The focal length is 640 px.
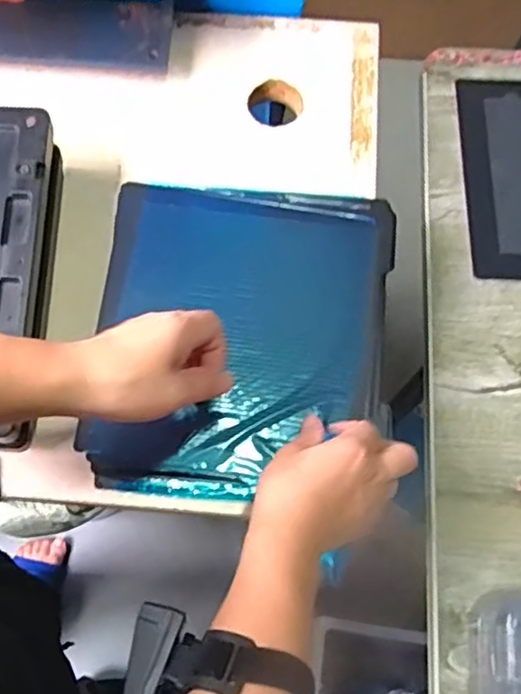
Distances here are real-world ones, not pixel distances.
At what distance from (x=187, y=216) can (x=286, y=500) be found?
0.888ft

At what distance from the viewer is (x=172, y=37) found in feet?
2.168

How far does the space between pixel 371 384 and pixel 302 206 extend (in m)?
0.165

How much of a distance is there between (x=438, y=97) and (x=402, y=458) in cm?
45.5

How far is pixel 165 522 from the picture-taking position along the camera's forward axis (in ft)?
3.851

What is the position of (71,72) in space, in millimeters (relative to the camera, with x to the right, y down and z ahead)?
(-187, -258, 641)

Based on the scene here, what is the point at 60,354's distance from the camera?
0.363 metres

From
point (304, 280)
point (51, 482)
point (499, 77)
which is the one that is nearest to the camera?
point (51, 482)

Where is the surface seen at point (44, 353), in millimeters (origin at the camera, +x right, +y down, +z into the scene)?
(-126, 6, 358)

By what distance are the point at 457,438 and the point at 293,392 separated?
18.7 cm

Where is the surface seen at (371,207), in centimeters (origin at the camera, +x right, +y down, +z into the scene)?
(9.0, -11.2, 58.4)

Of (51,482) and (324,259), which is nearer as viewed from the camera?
(51,482)

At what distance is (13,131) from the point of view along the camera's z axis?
51.6 cm

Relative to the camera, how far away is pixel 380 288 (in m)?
0.557

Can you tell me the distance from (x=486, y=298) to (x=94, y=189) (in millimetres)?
388

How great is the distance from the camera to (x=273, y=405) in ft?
1.642

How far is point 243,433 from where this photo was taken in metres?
0.490

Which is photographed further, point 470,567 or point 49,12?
point 49,12

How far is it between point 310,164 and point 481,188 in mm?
193

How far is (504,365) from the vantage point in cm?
63.3

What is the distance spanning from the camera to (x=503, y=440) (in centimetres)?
60.3

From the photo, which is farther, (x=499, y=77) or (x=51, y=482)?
(x=499, y=77)

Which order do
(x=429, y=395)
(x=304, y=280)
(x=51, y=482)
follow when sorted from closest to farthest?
(x=51, y=482) < (x=304, y=280) < (x=429, y=395)
